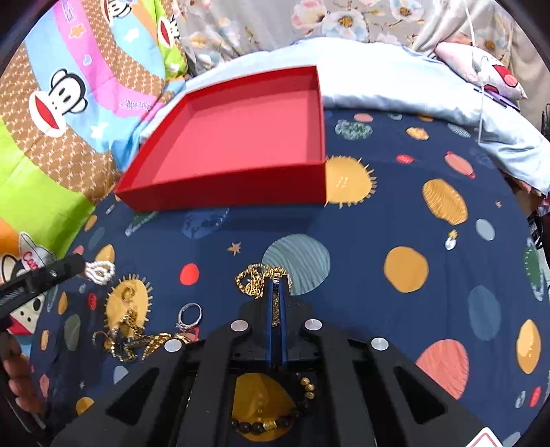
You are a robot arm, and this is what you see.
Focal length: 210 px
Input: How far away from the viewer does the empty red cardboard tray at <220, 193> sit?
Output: 181 mm
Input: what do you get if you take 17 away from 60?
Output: taking 17 away from 60 leaves 43.
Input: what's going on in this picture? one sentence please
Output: a black gripper is reaching over a dark blue space-patterned cloth with some jewellery scattered on it and an empty red box at the back.
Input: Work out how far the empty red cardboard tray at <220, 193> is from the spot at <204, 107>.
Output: 264 mm
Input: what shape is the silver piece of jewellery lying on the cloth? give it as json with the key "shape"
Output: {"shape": "ring"}
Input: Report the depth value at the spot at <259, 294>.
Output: 141 mm
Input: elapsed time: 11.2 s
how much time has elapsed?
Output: 11.2 seconds
